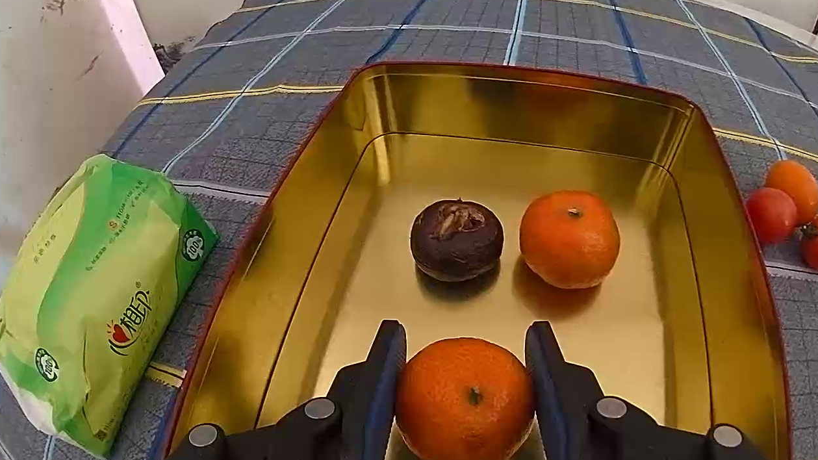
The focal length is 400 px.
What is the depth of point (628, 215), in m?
0.19
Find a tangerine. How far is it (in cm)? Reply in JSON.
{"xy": [568, 230], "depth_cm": 14.3}
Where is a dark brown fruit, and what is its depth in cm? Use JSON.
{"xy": [456, 238], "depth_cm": 15.5}
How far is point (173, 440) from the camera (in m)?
0.08
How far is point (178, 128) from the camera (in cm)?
25.2
